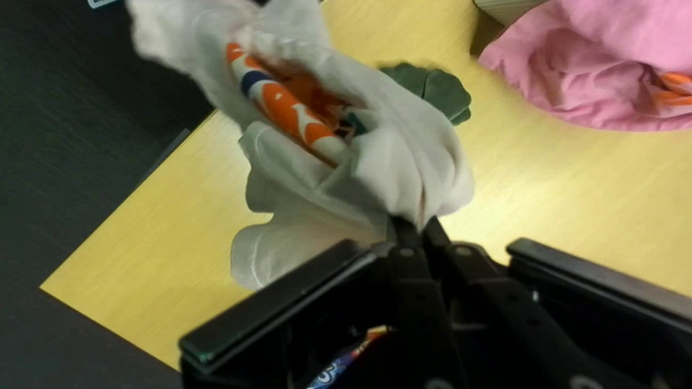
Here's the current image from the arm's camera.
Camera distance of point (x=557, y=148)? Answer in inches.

I'd estimate 22.7 inches.

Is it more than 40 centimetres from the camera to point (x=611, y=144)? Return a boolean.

true

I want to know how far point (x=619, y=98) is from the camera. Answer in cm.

It's roughly 41.1 centimetres from the lens.

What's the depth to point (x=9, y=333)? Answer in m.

The depth is 1.304 metres.

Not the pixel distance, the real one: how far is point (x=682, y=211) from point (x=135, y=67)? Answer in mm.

~1248 millimetres

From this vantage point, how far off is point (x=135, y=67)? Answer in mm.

About 1093 millimetres.

